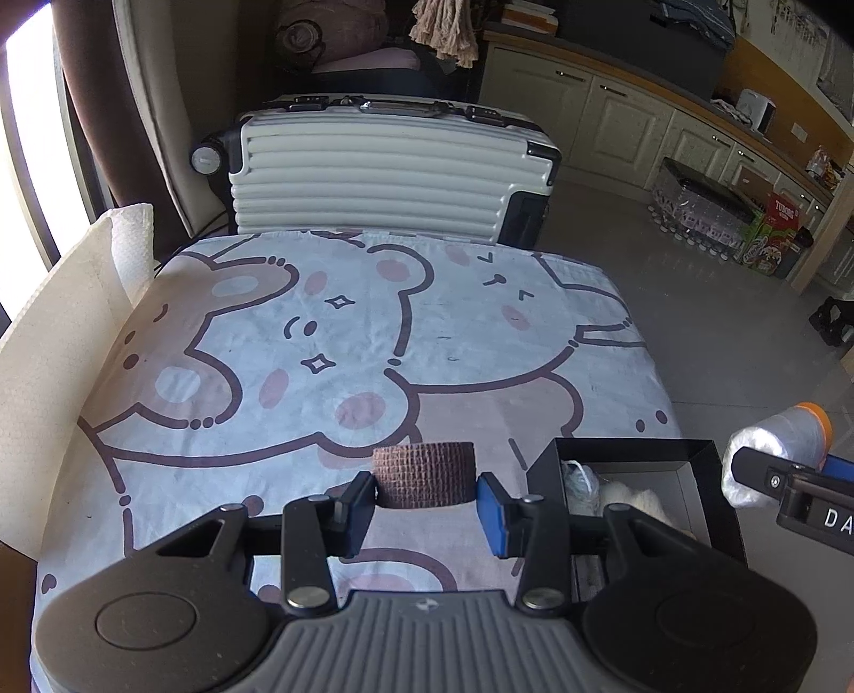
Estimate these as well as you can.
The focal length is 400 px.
Prompt: Does a 53 mm opening suffice to grasp the brown bandage roll across its width?
Response: Yes.

Prompt: Compute the depth of the white ribbed suitcase in camera coordinates. I need it in mm. Leave out the unit.
Response: 500

Prompt: Straight-line distance, the white ribbed suitcase near (443, 169) to the brown bandage roll near (422, 475)? I need it in mm. Leave out the unit.
Response: 494

Prompt: The brown bandage roll — real length? I need it in mm. Leave out the unit.
Response: 37

